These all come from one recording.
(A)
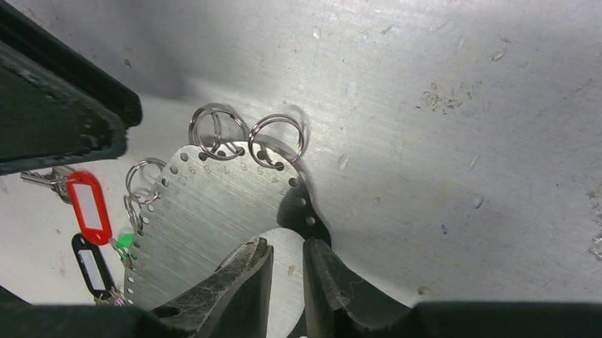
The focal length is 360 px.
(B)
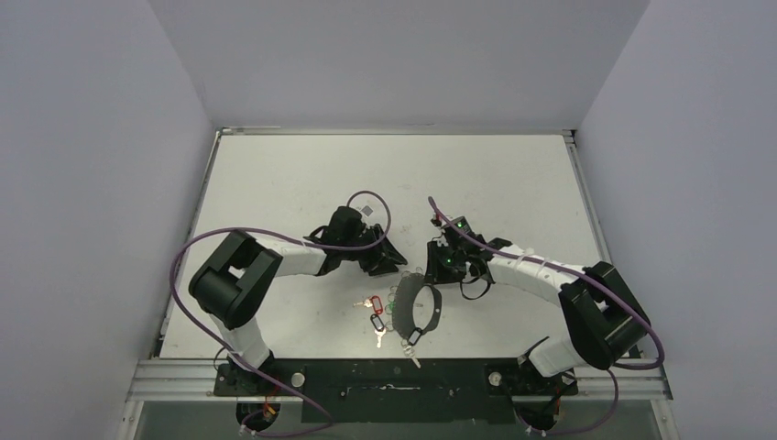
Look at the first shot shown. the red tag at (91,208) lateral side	left
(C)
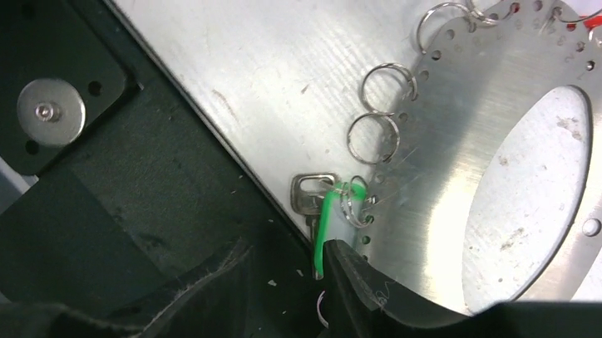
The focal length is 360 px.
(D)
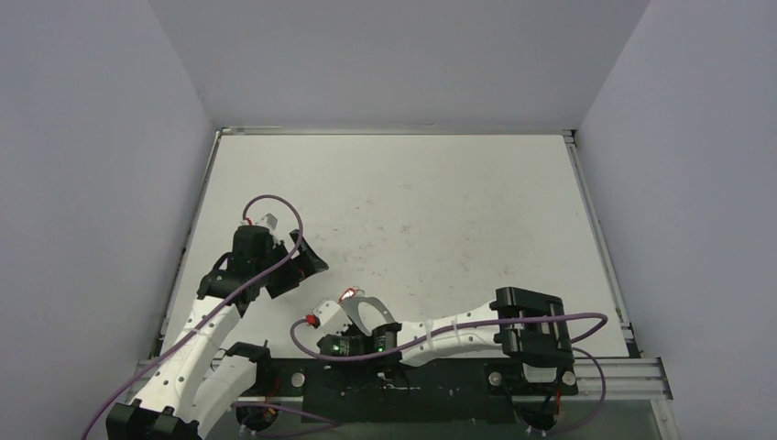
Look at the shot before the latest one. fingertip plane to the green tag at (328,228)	0.7 inches
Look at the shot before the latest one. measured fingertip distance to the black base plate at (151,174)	2.9 inches
